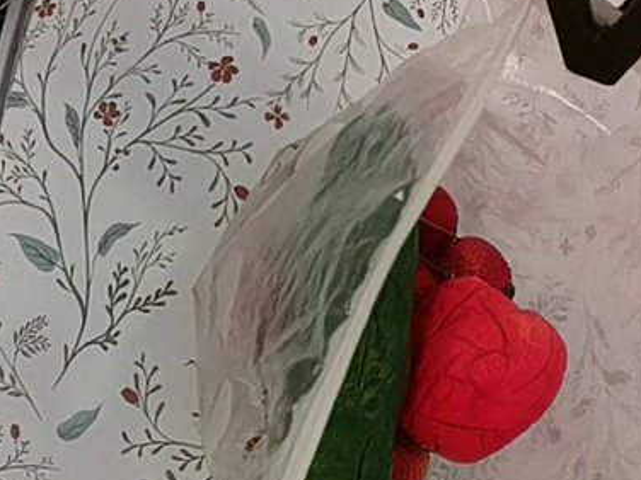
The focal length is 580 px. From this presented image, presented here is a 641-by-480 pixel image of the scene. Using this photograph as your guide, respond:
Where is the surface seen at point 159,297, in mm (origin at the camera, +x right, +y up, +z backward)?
(-89, -32, -313)

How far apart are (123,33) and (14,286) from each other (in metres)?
0.17

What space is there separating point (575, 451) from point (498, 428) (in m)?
0.21

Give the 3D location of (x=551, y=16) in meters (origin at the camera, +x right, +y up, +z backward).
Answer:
(0.061, 0.057, -0.135)

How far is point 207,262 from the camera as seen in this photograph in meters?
0.32

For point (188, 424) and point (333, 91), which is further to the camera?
point (333, 91)

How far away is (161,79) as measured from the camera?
339 mm

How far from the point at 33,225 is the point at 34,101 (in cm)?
7.9

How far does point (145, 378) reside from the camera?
0.990ft

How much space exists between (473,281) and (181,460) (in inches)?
7.65

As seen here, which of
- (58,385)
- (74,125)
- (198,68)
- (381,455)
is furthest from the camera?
(198,68)

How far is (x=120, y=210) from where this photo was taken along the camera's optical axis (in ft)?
1.04

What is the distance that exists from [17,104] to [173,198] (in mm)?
117

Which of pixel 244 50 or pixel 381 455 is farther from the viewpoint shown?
pixel 244 50

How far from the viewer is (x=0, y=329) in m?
0.29

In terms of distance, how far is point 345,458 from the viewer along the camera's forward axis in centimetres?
17.3

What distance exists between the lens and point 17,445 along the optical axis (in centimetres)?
27.7

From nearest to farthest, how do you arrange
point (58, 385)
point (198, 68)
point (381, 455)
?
point (381, 455)
point (58, 385)
point (198, 68)

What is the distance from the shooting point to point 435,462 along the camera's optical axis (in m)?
0.33

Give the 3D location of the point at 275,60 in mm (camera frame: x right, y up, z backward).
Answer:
(-28, 115, -360)

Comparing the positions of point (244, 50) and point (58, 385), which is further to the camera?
point (244, 50)

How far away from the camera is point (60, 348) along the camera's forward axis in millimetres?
294

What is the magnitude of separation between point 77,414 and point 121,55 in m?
0.22
